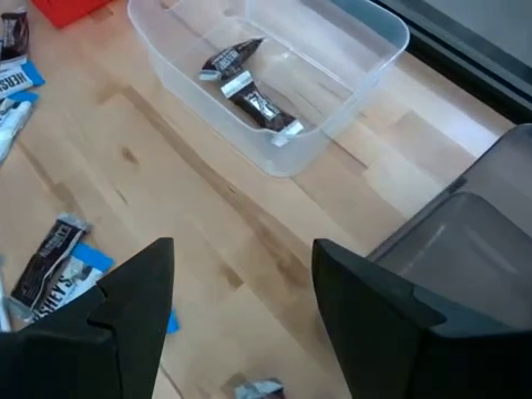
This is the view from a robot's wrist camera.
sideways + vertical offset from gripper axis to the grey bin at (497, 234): Shift 205 mm right and 68 mm down.
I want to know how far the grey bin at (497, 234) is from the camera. Around 276 mm.
